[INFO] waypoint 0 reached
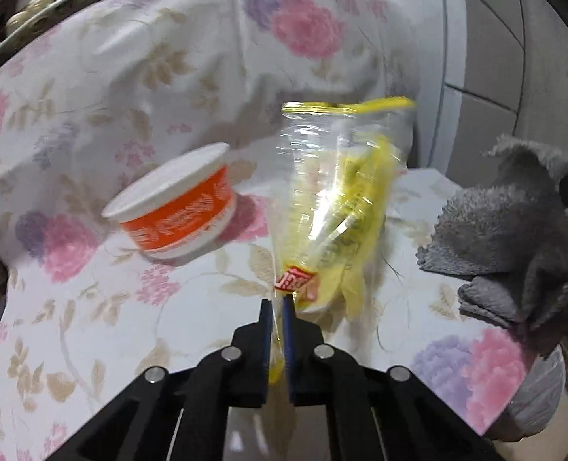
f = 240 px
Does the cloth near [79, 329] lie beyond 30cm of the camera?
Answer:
no
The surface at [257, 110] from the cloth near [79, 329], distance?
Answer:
32.7cm
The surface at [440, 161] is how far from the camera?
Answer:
47.6cm
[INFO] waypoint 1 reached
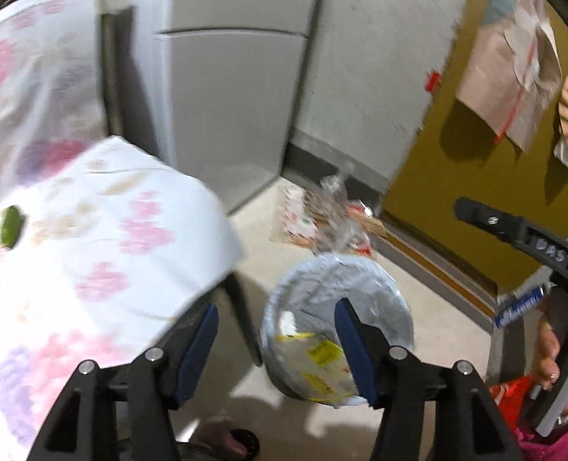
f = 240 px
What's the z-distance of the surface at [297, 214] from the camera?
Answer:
85.5cm
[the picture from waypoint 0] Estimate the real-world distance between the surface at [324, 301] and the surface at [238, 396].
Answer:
7.1cm
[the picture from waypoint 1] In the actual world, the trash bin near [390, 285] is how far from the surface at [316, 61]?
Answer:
78.6cm
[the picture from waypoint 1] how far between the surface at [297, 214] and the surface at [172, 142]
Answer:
50.1cm
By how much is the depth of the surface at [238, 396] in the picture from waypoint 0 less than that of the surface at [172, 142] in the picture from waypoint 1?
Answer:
40.8cm
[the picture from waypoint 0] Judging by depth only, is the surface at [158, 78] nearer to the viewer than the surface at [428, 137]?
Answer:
yes
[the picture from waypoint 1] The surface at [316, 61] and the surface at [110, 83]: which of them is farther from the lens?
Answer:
the surface at [316, 61]
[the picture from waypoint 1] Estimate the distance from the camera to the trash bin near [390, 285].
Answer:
43.8cm
